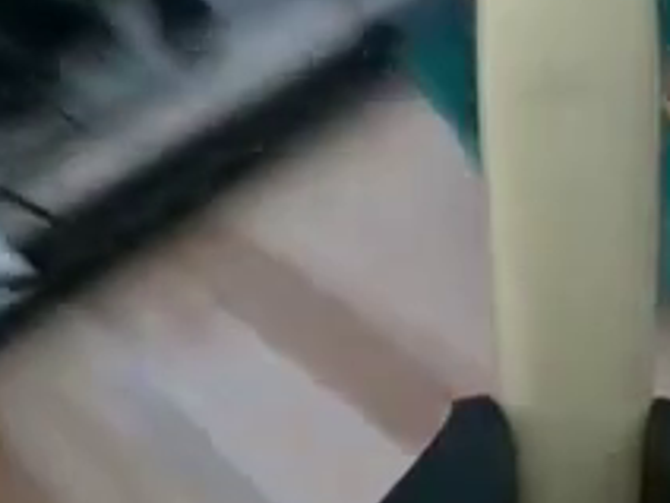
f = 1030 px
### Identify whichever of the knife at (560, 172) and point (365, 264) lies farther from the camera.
The farther one is point (365, 264).

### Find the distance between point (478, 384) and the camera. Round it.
Its depth is about 36 centimeters.

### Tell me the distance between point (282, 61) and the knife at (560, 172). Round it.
58 centimeters

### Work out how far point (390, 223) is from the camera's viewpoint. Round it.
About 47 centimeters.

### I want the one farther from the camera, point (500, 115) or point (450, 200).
My answer is point (450, 200).

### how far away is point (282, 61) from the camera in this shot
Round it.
About 67 centimeters.

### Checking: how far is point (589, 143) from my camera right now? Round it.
I'd estimate 10 centimeters.

